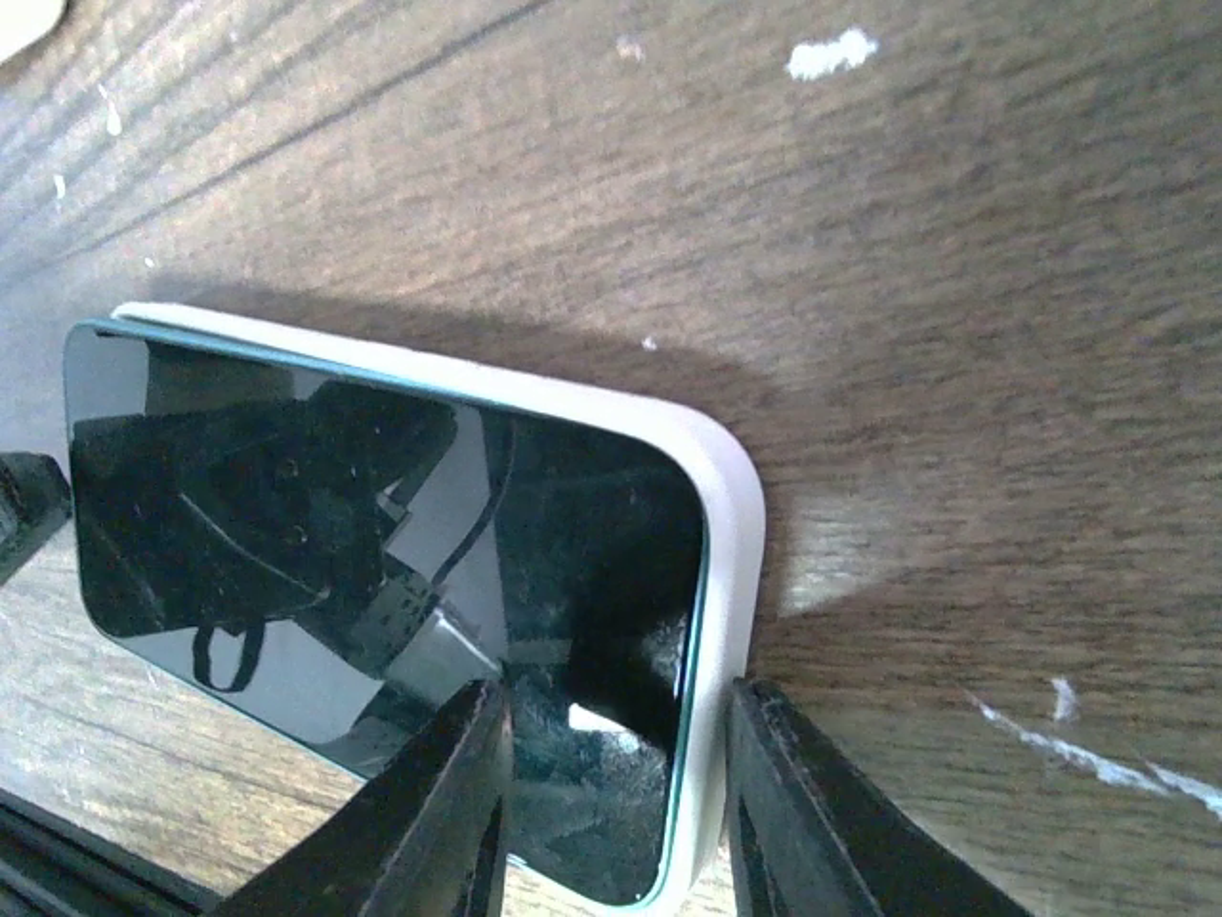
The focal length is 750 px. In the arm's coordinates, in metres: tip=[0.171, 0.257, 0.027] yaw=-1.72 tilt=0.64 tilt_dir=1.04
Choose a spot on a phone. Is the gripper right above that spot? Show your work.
Phone: pixel (337, 530)
Where the gripper would land: (620, 726)
Gap right in the picture ≈ -0.052 m
Gap up in the picture ≈ 0.017 m
Picture right, in the arm's axes = (cos(yaw), sin(yaw)) = (cos(-1.72), sin(-1.72)) = (-0.149, -0.989)
Picture up, in the arm's axes = (-sin(yaw), cos(yaw)) = (0.989, -0.149)
Move = gap right × picture right + gap up × picture up = -0.052 × (-0.149, -0.989) + 0.017 × (0.989, -0.149) = (0.025, 0.049) m
Goal = tip + move = (0.171, 0.257) + (0.025, 0.049) = (0.196, 0.306) m
Length of the move = √(0.025² + 0.049²) = 0.055 m
Lined up (within 0.02 m)? 0.055 ≥ 0.02, so no
